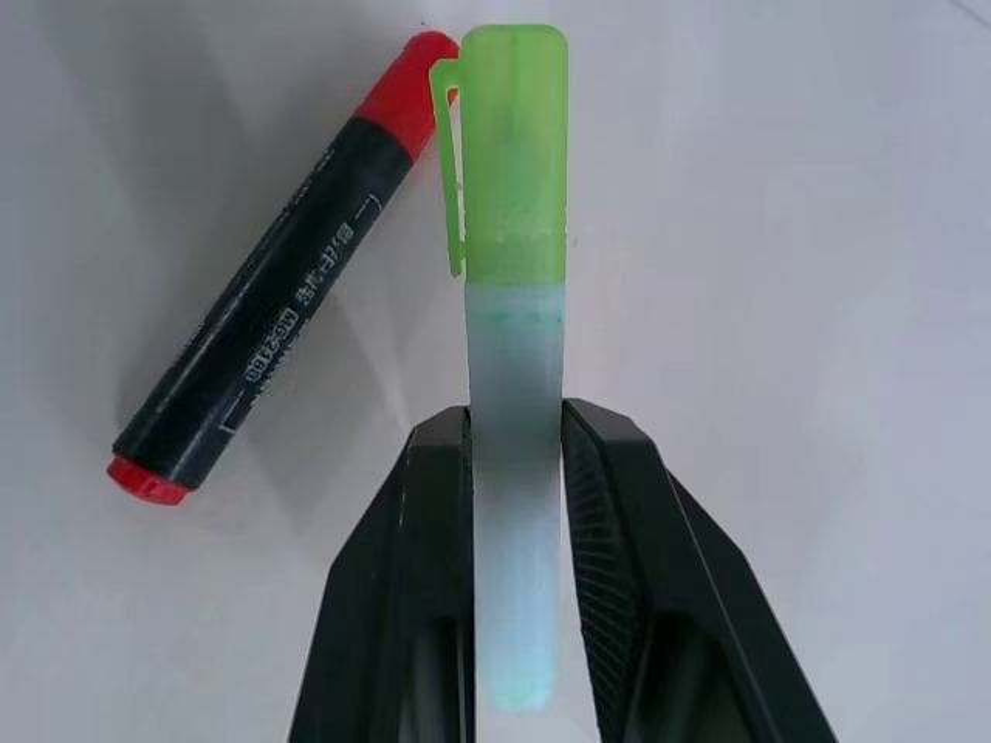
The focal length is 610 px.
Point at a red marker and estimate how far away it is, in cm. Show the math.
Location: (274, 355)
Edges: (257, 242), (328, 293)
Size in pixels = √((328 − 257)² + (293 − 242)²) = 87 px
Actual size ≈ 1.8 cm
Depth = focal length × actual size ÷ size in pixels = 610 × 1.8 ÷ 87 = 12.6 cm
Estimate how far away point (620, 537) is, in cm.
6.5
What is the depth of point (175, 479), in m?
0.125
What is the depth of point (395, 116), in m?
0.136
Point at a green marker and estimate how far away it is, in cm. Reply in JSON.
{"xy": [511, 232], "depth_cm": 8.8}
